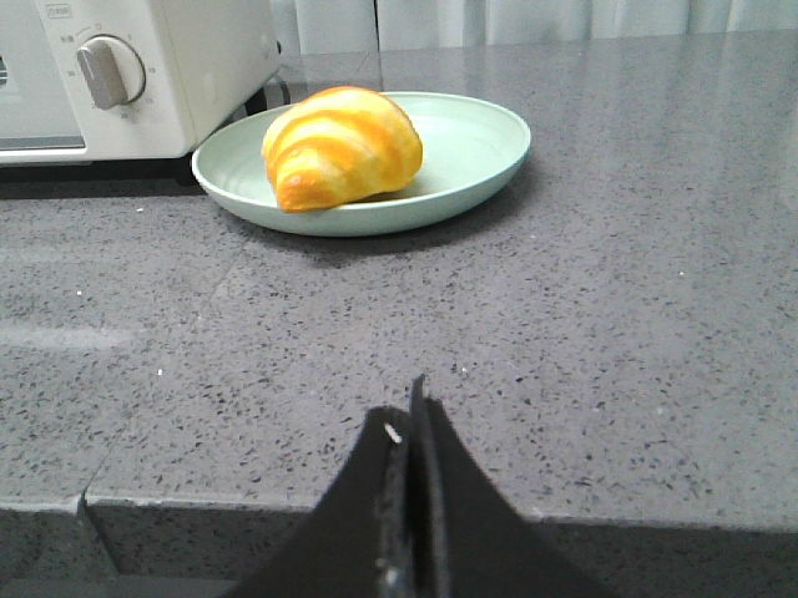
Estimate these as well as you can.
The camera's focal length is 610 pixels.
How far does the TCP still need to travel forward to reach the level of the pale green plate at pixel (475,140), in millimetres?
310

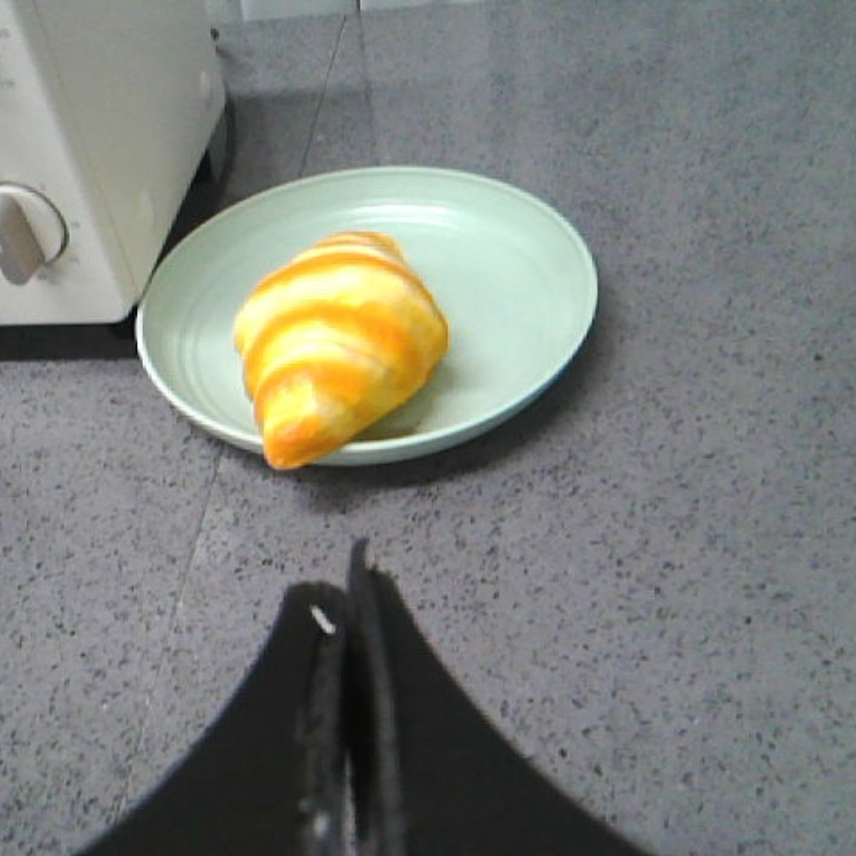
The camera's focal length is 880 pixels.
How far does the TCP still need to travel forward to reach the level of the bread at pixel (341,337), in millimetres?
200

